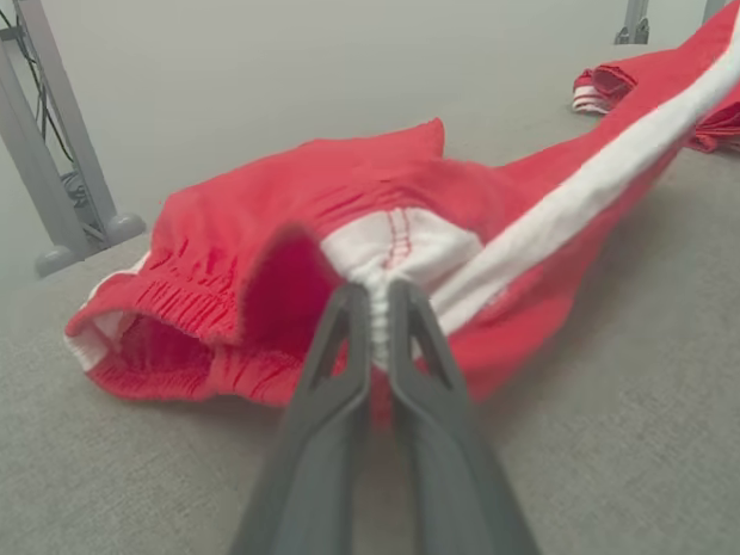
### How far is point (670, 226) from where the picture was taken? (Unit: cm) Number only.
31

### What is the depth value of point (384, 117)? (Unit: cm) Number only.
82

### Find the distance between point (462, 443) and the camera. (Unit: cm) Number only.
7

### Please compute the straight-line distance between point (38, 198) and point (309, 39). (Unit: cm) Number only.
35

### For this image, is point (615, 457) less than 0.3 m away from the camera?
yes

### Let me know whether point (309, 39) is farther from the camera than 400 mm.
yes

